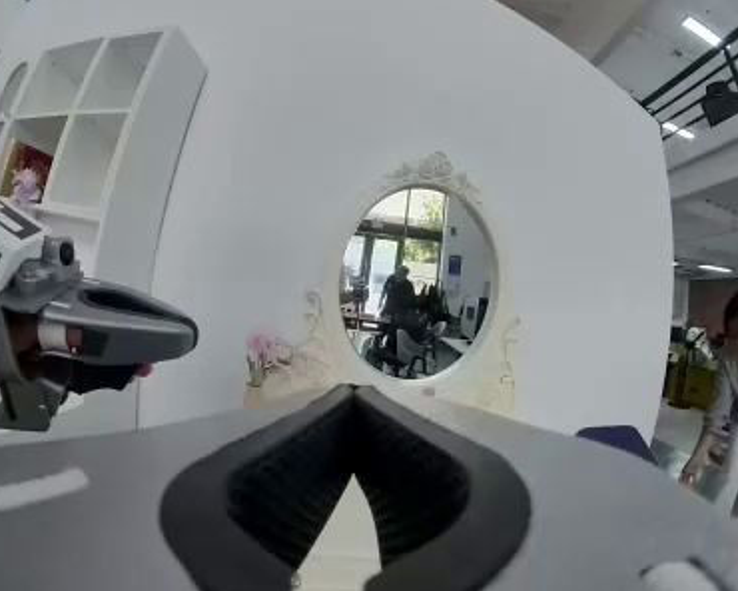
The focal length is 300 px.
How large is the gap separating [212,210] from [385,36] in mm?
836

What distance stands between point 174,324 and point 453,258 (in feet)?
2.598

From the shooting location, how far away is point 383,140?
32.42 inches

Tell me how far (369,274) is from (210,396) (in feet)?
1.914

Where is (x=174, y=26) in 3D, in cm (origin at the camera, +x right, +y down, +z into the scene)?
(-58.0, -77.2, 57.4)

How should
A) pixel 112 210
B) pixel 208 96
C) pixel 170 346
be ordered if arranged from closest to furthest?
1. pixel 170 346
2. pixel 112 210
3. pixel 208 96

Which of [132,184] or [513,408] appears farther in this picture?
[513,408]

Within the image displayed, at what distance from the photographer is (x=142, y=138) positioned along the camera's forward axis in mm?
635

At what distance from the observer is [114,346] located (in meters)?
0.166

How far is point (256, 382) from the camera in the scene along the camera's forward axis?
78.2 cm

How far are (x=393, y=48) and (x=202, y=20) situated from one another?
76.8 centimetres

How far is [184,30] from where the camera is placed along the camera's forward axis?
767 millimetres

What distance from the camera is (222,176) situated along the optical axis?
0.803 m

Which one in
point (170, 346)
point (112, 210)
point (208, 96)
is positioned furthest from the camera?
point (208, 96)

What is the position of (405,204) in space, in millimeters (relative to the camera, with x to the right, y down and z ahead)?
(110, -265, 855)

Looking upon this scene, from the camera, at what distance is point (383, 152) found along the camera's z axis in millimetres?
825

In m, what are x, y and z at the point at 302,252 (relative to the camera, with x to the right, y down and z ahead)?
(-0.187, -0.118, 0.823)

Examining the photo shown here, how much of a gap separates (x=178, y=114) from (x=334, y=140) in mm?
517

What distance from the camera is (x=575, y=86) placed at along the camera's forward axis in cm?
87.3

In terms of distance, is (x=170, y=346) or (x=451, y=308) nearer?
(x=170, y=346)

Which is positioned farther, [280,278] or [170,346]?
[280,278]

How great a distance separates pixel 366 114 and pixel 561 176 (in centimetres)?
68.0

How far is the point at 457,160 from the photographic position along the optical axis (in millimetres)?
835
